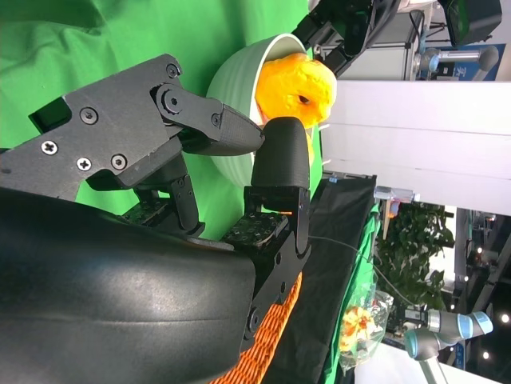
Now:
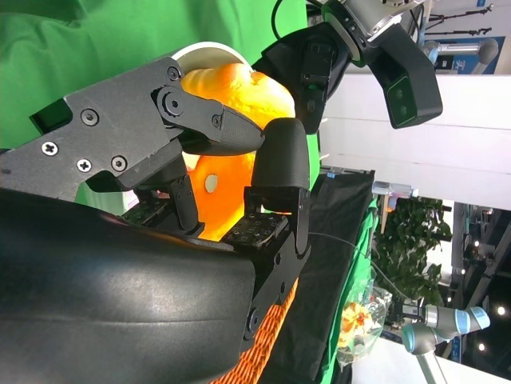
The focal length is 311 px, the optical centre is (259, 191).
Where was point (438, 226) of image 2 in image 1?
[441, 232]
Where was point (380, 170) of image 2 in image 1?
[382, 175]
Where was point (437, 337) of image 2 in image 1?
[440, 342]
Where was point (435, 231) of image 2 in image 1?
[437, 237]
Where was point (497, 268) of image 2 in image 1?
[501, 275]
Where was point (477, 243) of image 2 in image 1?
[480, 250]
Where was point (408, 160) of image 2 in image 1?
[410, 166]
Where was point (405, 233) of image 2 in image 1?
[407, 239]
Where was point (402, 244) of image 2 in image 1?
[405, 250]
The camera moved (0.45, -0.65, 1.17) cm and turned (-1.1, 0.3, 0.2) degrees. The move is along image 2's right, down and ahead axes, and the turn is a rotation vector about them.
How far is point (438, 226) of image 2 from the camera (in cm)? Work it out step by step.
Same point in image 1: (441, 232)
Lens distortion: small
Without the rotation = (441, 232) rotated by (1.1, -0.3, -0.2) degrees = (439, 225)
Disparity in x = 439 - 438 = 1 px, too small to triangulate
Estimated depth ≈ 410.7 cm
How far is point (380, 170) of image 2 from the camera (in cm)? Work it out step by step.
Same point in image 1: (382, 175)
Lens distortion: small
Without the rotation = (382, 175) rotated by (1.1, -0.3, -0.2) degrees = (380, 169)
Disparity in y = 169 - 170 = -1 px, too small to triangulate
Estimated depth ≈ 270.9 cm
